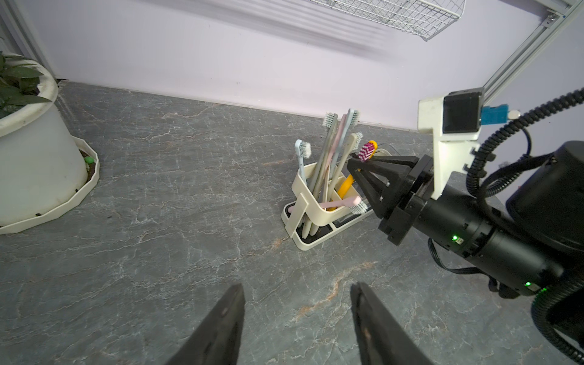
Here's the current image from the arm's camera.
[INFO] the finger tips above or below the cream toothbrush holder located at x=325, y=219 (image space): Below.
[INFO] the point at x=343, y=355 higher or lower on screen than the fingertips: Lower.
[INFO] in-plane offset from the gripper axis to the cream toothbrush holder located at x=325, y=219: Right: 4 centimeters and down: 8 centimeters.
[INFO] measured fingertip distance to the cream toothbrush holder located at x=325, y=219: 19 centimeters.
